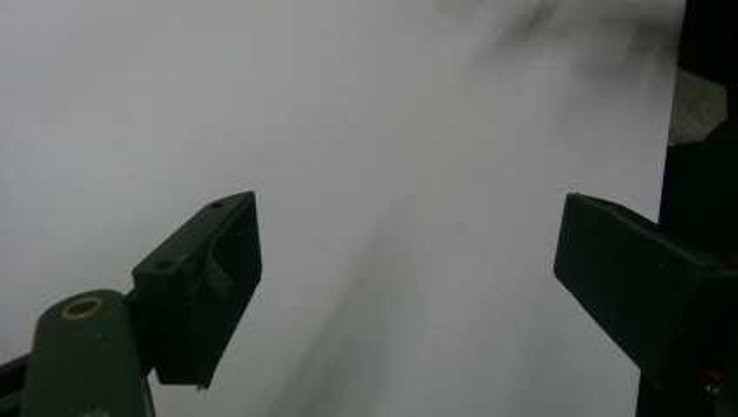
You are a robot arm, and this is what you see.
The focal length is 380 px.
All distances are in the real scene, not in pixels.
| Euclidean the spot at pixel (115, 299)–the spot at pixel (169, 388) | 9.1 centimetres. |
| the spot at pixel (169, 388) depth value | 13.6 centimetres. |
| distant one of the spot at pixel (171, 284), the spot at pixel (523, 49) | The spot at pixel (523, 49). |
